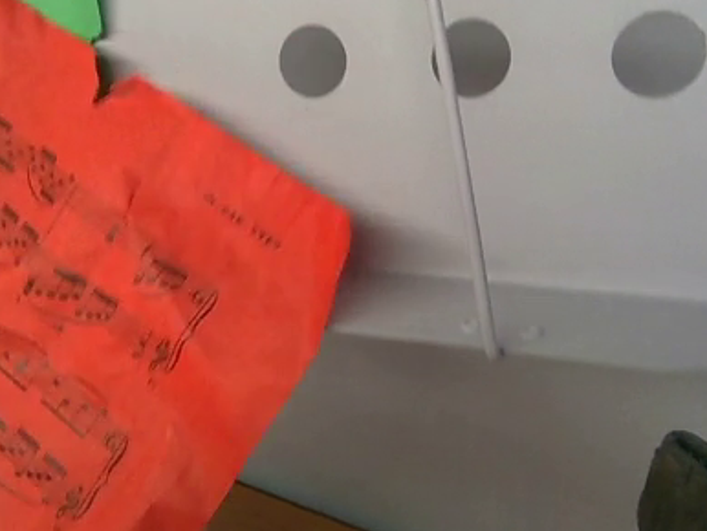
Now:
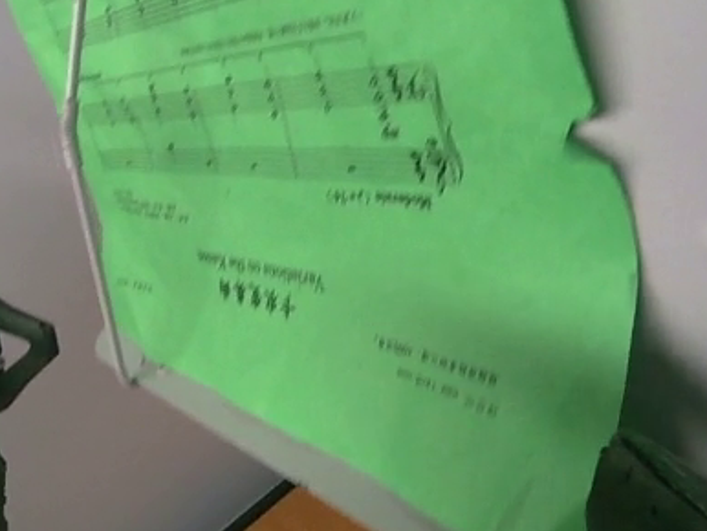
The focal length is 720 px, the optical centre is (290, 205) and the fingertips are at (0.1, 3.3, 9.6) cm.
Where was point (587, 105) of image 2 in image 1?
[99, 31]
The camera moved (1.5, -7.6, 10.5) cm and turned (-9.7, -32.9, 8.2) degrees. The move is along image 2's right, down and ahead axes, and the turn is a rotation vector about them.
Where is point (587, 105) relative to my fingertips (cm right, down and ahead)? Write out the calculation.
In image 1: (99, 31)
Lens distortion: small
Corrected for the turn = (99, 31) rotated by (9.7, 32.9, -8.2) degrees = (491, -109)
Shift in y = -109 - 105 = -214 px
Pixels from centre = -109 - 205 = -314 px
Depth = (focal length × move down - pixels from centre × move ahead) / shift = (720 × (-7.6) - (-314) × 10.5) / (-214) = (-5472 - (-3297)) / (-214) = -2175 / (-214) = 10.2 cm
Right of the camera = (x - centre x) × depth / focal length = (587 - 290) × 10.2 / 720 = 4.2 cm
Down from the camera = (y - centre y) × depth / focal length = (105 - 205) × 10.2 / 720 = -1.4 cm
From the fingertips = (right, down, depth) - fingertips = (4.2, -1.4, 10.2) - (0.1, 3.3, 9.6) = (4.1, -4.7, 0.6) cm
Between the fingers? no
